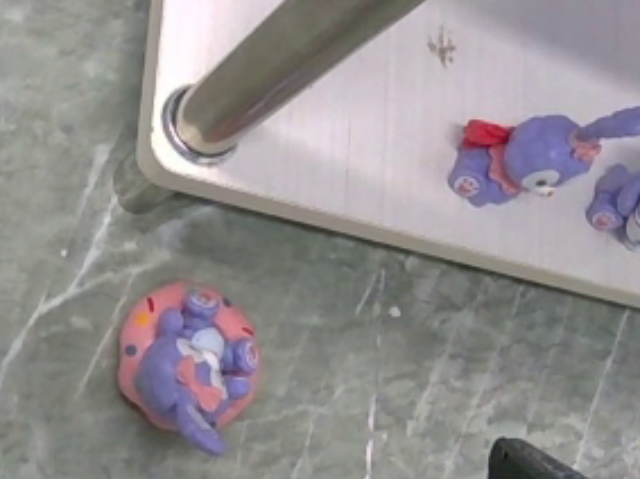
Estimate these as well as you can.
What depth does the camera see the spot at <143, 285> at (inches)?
Approximately 14.6 inches
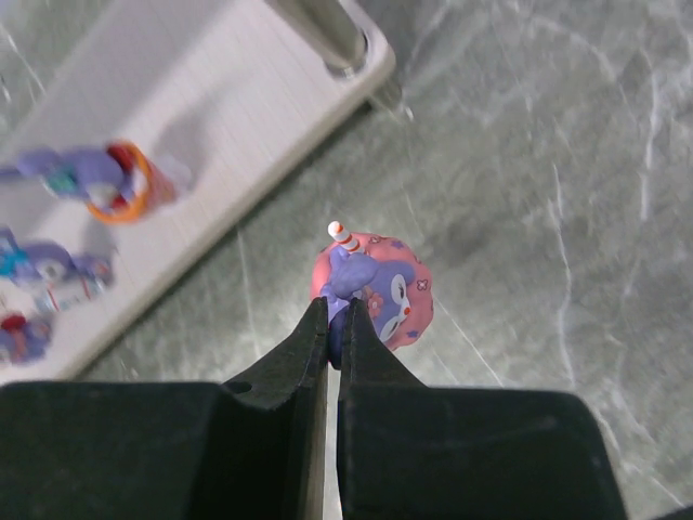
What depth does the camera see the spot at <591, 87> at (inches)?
Approximately 9.8 inches
